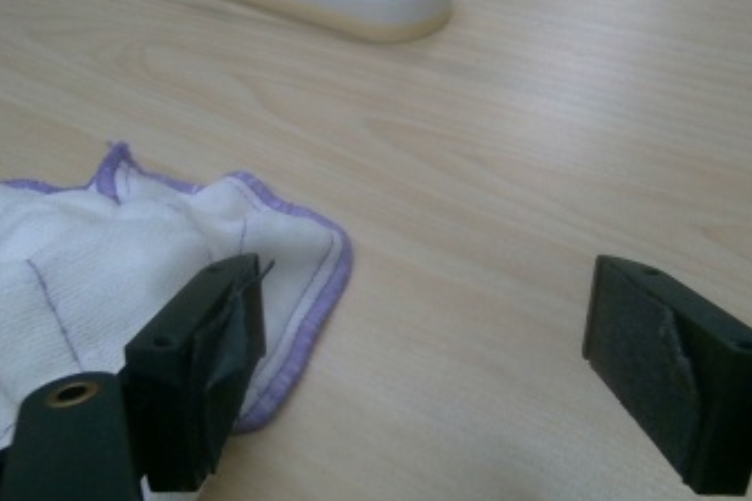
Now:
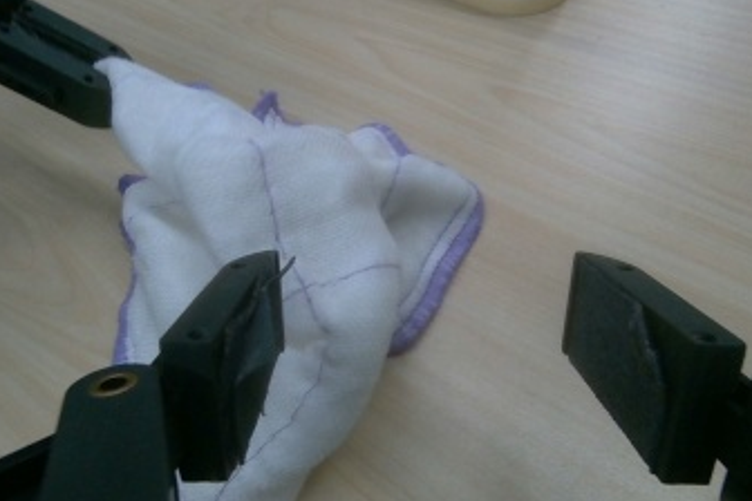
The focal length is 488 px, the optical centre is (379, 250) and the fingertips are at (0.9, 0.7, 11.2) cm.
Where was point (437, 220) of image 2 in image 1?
[300, 274]
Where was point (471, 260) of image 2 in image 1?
[337, 314]
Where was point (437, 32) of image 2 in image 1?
[315, 64]
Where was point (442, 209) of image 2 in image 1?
[304, 262]
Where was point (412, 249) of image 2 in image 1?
[274, 309]
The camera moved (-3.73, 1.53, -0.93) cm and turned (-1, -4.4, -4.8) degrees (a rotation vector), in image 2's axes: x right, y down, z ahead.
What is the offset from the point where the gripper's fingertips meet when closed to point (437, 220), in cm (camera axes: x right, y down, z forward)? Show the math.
Same point in image 1: (300, 274)
Lens distortion: small
Corrected for the turn = (300, 274) rotated by (1, 4.4, 4.8) degrees = (337, 260)
Parallax in x = 337 - 437 = -100 px
Pixels from centre = 337 - 379 = -42 px
Depth = (focal length * move right - pixels from centre * move ahead) / parallax = (488 * (-3.73) - (-42) * (-0.93)) / (-100) = (-1820.24 - 39.06) / (-100) = -1859.3 / (-100) = 18.6 cm
Right of the camera = (x - centre x) * depth / focal length = (437 - 379) * 18.6 / 488 = 2.2 cm
Down from the camera = (y - centre y) * depth / focal length = (220 - 250) * 18.6 / 488 = -1.1 cm
Offset = (right, down, depth) - fingertips = (2.2, -1.1, 18.6) - (0.9, 0.7, 11.2) = (1.3, -1.8, 7.4) cm
Would closing now pinch that exact spot? no
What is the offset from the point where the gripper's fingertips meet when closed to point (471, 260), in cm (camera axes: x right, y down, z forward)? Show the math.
Same point in image 1: (337, 314)
Lens distortion: small
Corrected for the turn = (337, 314) rotated by (1, 4.4, 4.8) degrees = (370, 303)
Parallax in x = 370 - 471 = -101 px
Pixels from centre = 370 - 379 = -9 px
Depth = (focal length * move right - pixels from centre * move ahead) / parallax = (488 * (-3.73) - (-9) * (-0.93)) / (-101) = (-1820.24 - 8.37) / (-101) = -1828.61 / (-101) = 18.1 cm
Right of the camera = (x - centre x) * depth / focal length = (471 - 379) * 18.1 / 488 = 3.4 cm
Down from the camera = (y - centre y) * depth / focal length = (260 - 250) * 18.1 / 488 = 0.4 cm
Offset = (right, down, depth) - fingertips = (3.4, 0.4, 18.1) - (0.9, 0.7, 11.2) = (2.5, -0.3, 6.9) cm
Would closing now pinch that exact spot? no
